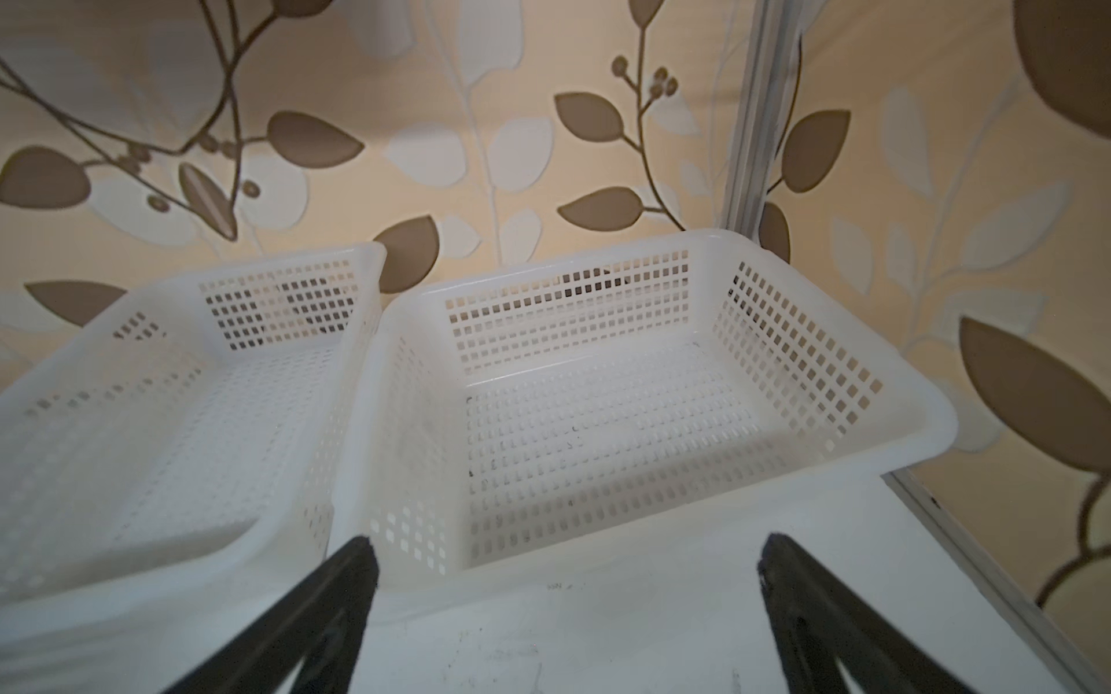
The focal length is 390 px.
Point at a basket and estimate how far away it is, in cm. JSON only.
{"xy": [592, 398], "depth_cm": 37.9}
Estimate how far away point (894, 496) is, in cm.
29.1
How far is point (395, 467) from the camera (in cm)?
24.9
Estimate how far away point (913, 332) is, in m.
0.334
